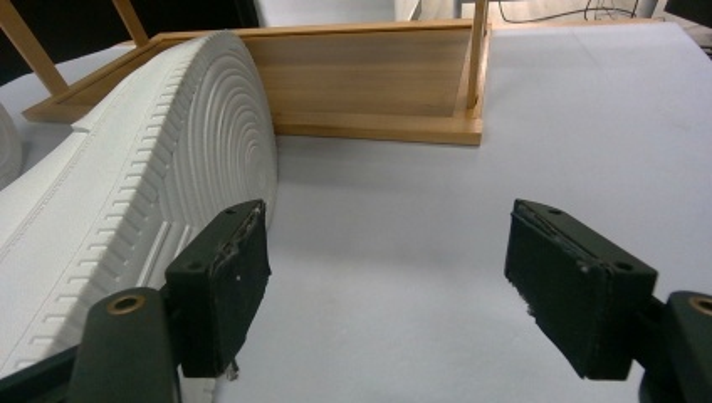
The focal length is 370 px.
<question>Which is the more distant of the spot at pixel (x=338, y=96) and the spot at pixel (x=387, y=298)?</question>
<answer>The spot at pixel (x=338, y=96).</answer>
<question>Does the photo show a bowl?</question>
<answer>No.</answer>
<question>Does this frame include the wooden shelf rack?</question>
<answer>Yes.</answer>
